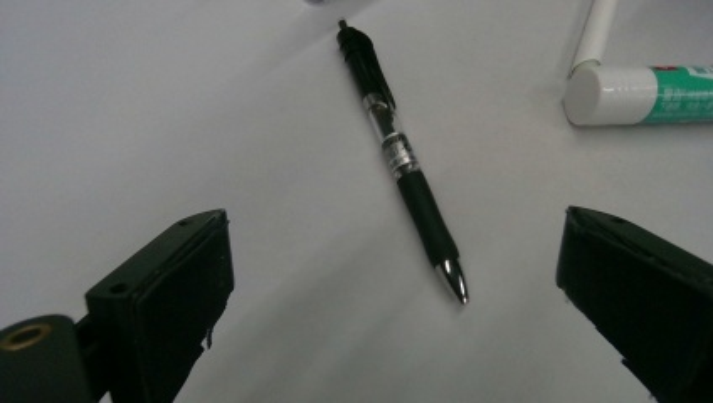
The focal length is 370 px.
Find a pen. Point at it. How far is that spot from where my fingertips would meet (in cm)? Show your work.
Where the fingertips would meet: at (387, 226), depth ~ 11.4 cm
Pen: at (355, 42), depth ~ 17.7 cm
Forward = object depth - fingertip depth = 17.7 - 11.4 = 6.3 cm
Right of the fingertips ~ -1.0 cm
Down from the fingertips ~ -8.5 cm
Straight-line distance = sqrt(forward**2 + right**2 + down**2) = sqrt(6.3**2 + (-1.0)**2 + (-8.5)**2) = 10.6 cm
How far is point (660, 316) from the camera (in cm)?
6.5
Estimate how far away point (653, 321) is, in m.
0.067
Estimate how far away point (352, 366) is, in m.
0.128
